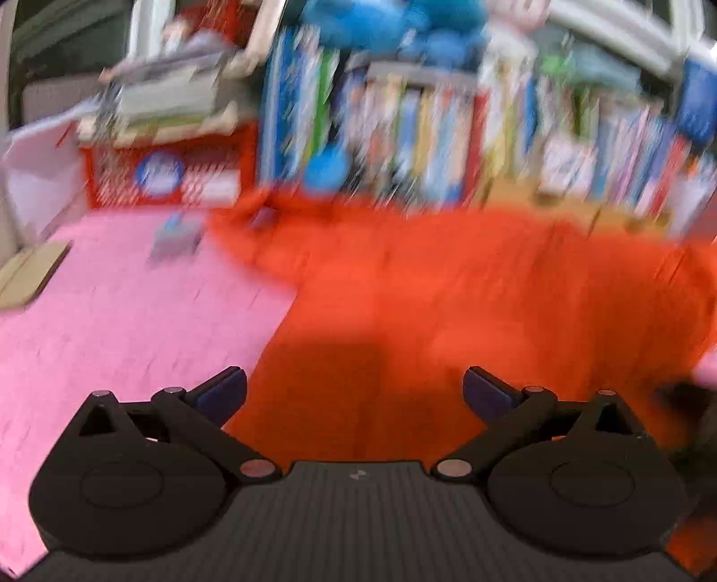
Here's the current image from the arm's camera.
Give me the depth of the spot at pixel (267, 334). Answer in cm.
Close to 24.9 centimeters.
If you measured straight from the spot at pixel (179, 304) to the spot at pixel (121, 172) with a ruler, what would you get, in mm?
381 millimeters
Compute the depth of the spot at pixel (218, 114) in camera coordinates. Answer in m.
Close to 0.369 meters.
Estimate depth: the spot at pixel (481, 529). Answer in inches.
Around 1.6 inches.
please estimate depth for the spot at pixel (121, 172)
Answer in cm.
45.1 centimeters, roughly.
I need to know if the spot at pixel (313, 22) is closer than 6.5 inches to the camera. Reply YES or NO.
NO.
